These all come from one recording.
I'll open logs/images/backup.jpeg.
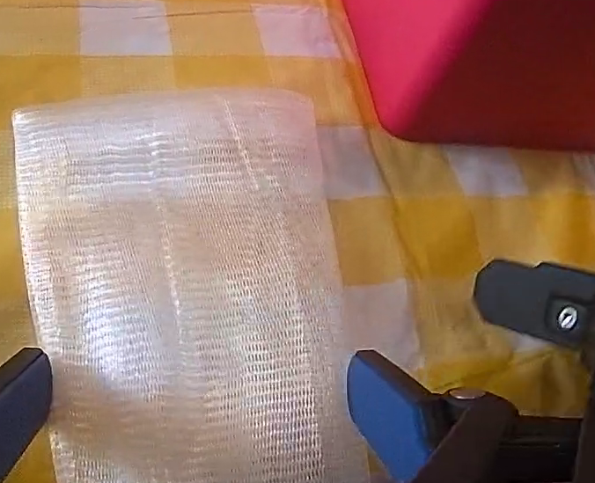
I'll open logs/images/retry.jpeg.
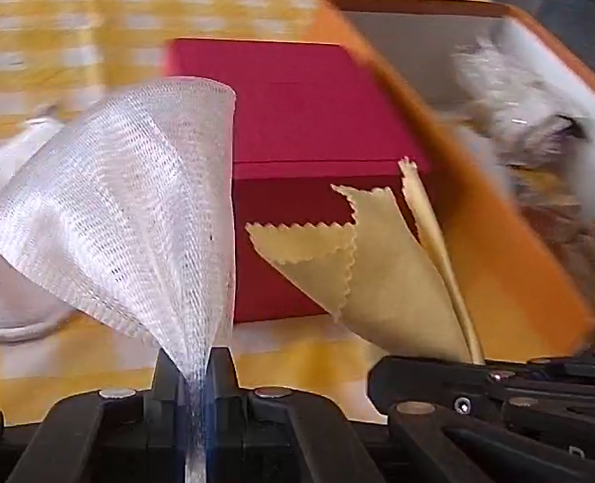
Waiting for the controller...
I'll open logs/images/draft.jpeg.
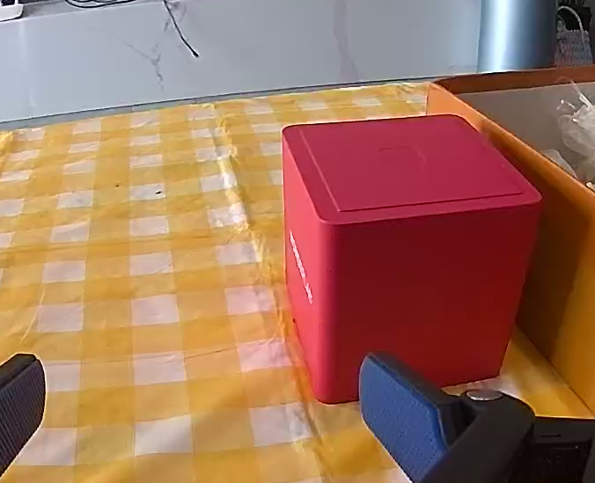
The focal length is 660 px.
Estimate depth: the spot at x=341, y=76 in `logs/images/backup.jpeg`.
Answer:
22.6 centimeters.
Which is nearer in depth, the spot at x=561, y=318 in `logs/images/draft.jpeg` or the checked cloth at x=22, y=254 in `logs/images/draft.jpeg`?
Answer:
The spot at x=561, y=318 in `logs/images/draft.jpeg`.
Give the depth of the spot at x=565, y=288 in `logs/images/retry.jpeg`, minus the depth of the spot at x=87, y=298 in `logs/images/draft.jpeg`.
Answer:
-12.4 centimeters.
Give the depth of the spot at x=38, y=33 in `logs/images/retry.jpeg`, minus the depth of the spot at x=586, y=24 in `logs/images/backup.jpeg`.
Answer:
33.3 centimeters.
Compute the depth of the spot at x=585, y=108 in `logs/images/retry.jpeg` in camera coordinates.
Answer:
49.9 centimeters.
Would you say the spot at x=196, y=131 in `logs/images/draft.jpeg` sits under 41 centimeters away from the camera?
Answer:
Nope.
